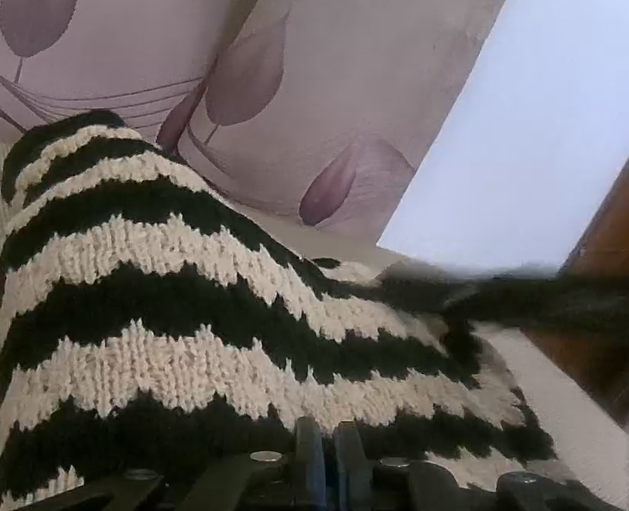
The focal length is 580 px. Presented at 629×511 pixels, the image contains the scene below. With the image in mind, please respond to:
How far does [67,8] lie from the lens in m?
0.337

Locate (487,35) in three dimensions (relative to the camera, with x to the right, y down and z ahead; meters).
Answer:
(0.166, -0.214, 0.508)

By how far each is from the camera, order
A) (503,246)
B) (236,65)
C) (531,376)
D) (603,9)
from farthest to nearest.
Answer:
(503,246) > (603,9) > (531,376) > (236,65)

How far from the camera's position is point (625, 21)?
2.020 ft

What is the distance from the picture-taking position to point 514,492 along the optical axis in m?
0.083

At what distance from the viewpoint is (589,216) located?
2.640 ft

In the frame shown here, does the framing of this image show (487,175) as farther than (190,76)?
Yes

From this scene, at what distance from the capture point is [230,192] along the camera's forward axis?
0.465m

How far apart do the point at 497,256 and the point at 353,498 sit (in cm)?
69.2

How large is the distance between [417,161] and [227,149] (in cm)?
21.6

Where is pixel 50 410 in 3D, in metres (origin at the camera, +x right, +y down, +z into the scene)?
(-0.056, 0.032, 0.109)

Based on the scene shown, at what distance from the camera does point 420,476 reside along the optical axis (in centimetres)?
9.2

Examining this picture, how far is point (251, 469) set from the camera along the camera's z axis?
94 millimetres

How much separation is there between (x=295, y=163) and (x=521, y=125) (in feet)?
0.995

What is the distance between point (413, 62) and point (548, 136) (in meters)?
0.275

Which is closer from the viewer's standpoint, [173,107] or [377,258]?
[173,107]

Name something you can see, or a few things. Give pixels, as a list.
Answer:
- small knitted garment [197,318]

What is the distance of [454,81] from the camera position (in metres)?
0.524
